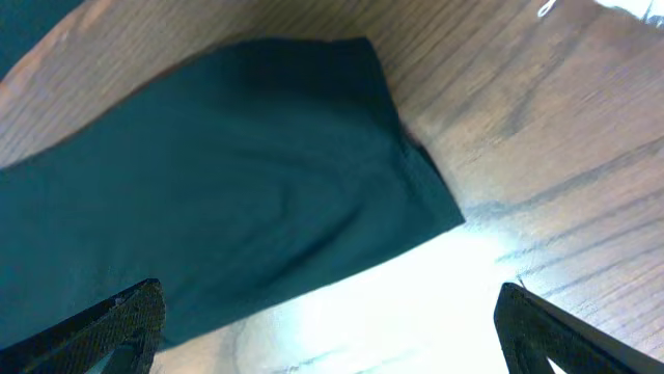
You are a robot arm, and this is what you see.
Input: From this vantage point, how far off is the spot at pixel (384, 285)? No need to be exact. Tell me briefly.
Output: The spot at pixel (384, 285) sits 0.19 m from the camera.
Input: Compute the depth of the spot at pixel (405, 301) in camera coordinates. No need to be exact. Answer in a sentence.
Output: Relative to the camera, the spot at pixel (405, 301) sits at a depth of 0.19 m.
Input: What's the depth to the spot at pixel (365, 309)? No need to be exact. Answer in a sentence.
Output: The z-distance from the camera to the spot at pixel (365, 309) is 0.19 m.
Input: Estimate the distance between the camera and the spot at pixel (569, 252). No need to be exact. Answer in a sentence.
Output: In this image, the depth of the spot at pixel (569, 252) is roughly 0.17 m.
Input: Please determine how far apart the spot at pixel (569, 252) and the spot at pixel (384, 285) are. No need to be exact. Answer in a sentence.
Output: The actual distance between the spot at pixel (569, 252) and the spot at pixel (384, 285) is close to 0.10 m.
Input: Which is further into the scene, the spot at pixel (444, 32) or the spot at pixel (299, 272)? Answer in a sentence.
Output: Comparing the spot at pixel (444, 32) with the spot at pixel (299, 272), the object at greater depth is the spot at pixel (299, 272).
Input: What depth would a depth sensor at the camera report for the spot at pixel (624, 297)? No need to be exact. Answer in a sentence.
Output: The z-distance from the camera to the spot at pixel (624, 297) is 0.17 m.
